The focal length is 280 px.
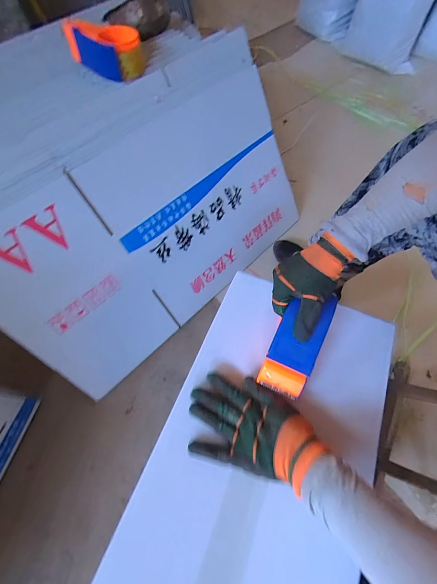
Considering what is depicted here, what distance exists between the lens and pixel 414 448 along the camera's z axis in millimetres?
607

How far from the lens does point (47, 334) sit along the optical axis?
563 mm

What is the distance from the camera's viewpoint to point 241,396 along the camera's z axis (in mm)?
384

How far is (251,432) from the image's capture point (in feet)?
1.16

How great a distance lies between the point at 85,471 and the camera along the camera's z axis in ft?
2.01

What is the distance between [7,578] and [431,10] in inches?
95.97

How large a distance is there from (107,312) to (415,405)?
76.2 centimetres

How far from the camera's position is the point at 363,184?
0.53 meters

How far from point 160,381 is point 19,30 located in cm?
90.1

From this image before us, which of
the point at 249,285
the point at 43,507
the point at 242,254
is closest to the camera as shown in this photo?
the point at 249,285

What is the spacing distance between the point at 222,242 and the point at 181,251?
0.419 ft

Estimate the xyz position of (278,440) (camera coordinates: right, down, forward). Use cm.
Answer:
(7.5, 18.3, 34.3)

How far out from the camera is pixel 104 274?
1.970 feet

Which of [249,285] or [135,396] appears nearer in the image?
[249,285]

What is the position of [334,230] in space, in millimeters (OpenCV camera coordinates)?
(142, -75, 338)

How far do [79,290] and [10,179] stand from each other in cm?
23.7

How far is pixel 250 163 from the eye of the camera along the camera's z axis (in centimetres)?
75.2

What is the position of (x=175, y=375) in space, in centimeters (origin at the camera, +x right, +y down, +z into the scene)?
(-10.9, 21.1, 70.6)

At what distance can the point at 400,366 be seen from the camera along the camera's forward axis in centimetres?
67.1

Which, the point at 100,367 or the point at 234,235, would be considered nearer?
the point at 100,367

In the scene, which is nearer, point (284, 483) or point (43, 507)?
point (284, 483)

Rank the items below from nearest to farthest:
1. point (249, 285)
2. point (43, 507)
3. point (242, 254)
1. point (249, 285)
2. point (43, 507)
3. point (242, 254)

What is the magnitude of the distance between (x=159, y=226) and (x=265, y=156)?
374 mm
